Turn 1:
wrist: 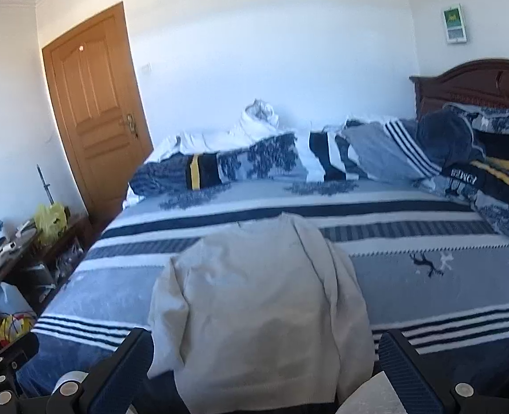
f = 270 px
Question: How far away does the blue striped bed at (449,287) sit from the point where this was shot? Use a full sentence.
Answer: The distance from the camera to the blue striped bed at (449,287) is 0.52 metres.

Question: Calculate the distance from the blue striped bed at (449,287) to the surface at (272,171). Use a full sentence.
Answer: Between the blue striped bed at (449,287) and the surface at (272,171), the distance is 0.96 metres.

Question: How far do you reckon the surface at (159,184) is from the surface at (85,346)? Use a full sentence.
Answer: Going straight from the surface at (159,184) to the surface at (85,346) covers 0.98 metres.

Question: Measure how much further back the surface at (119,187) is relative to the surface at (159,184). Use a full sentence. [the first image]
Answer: The camera's distance to the surface at (119,187) is greater than its distance to the surface at (159,184) by 1.10 metres.

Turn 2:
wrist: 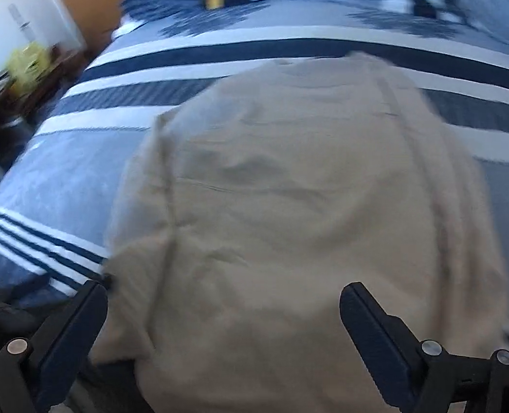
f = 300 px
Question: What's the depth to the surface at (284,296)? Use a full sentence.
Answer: As far as I can tell, the surface at (284,296) is 0.28 metres from the camera.

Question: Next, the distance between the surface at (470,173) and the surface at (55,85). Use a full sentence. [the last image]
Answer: The Euclidean distance from the surface at (470,173) to the surface at (55,85) measures 1.93 metres.

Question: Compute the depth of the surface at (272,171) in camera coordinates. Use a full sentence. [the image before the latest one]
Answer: From the lens, the surface at (272,171) is about 1.32 metres away.

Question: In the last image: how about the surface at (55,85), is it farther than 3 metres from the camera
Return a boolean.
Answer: false

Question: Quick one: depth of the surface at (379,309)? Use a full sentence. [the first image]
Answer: Relative to the camera, the surface at (379,309) sits at a depth of 0.52 metres.

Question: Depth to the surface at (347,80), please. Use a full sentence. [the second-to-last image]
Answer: The surface at (347,80) appears at a camera distance of 2.03 metres.

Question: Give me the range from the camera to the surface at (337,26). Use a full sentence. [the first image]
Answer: The estimated depth of the surface at (337,26) from the camera is 1.83 metres.

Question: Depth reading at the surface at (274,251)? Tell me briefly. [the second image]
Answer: The depth of the surface at (274,251) is 0.31 metres.

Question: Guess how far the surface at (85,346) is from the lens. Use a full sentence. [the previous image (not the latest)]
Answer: The z-distance from the camera to the surface at (85,346) is 0.53 metres.

